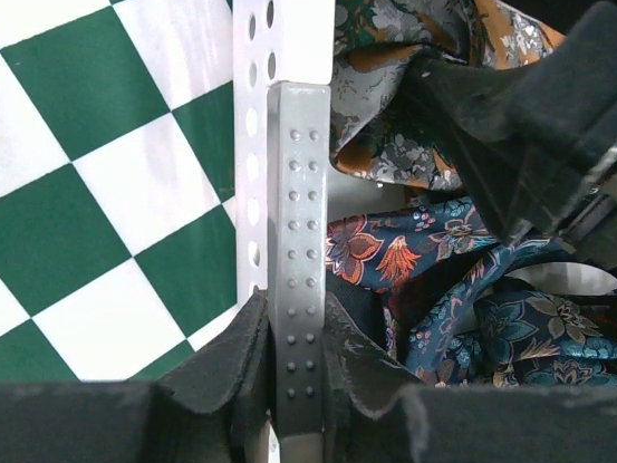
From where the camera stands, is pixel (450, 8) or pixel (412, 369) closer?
pixel (450, 8)
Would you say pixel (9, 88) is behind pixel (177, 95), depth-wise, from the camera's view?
no
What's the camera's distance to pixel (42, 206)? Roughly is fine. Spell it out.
fifteen centimetres
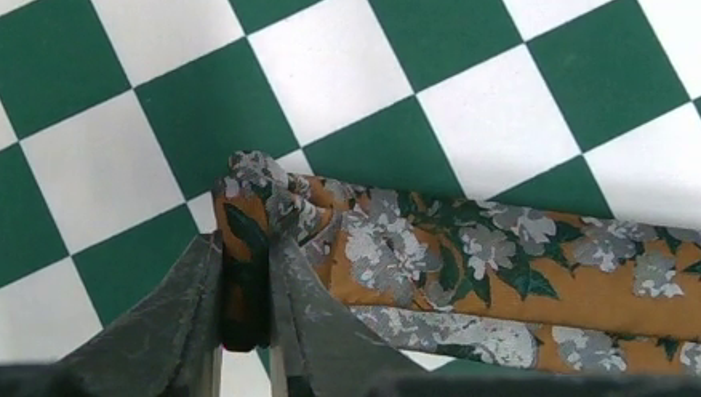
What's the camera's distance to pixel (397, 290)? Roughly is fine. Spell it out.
nineteen centimetres
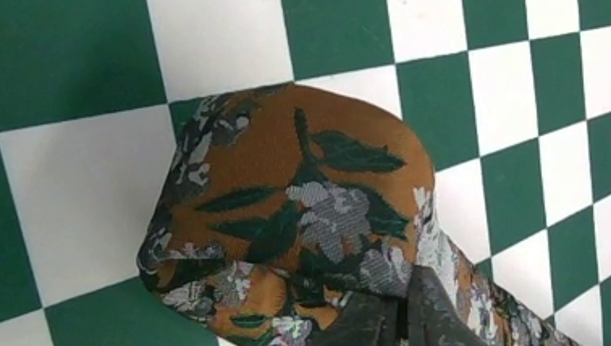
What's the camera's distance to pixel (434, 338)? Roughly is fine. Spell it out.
ten centimetres
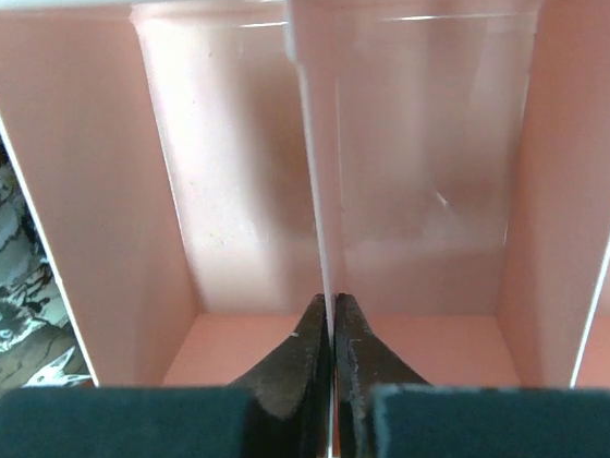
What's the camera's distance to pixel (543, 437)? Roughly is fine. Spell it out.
three centimetres
